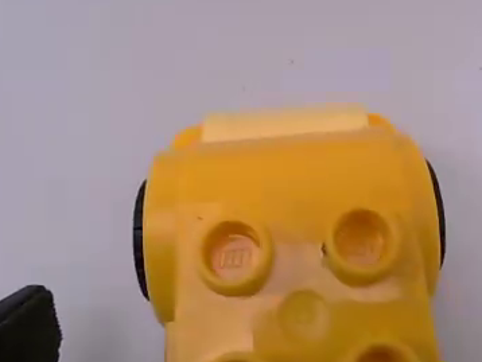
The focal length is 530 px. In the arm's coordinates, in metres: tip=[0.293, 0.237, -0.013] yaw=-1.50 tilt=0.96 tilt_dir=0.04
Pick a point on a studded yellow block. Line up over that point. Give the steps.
Studded yellow block: at (291, 221)
Going straight down, the gripper lands at: (309, 312)
Gap right in the image: about -0.004 m
Gap up in the image: about 0.006 m
Image right, in the arm's axes = (cos(yaw), sin(yaw)) = (cos(-1.50), sin(-1.50)) = (0.071, -0.997)
Image up, in the arm's axes = (-sin(yaw), cos(yaw)) = (0.997, 0.071)
Move = gap right * image right + gap up * image up = -0.004 * (0.071, -0.997) + 0.006 * (0.997, 0.071) = (0.006, 0.004) m
Goal = tip + move = (0.293, 0.237) + (0.006, 0.004) = (0.299, 0.241) m
Distance to move = sqrt(0.006^2 + 0.004^2) = 0.007 m
Lined up already (within 0.02 m)? 0.007 < 0.02, so yes
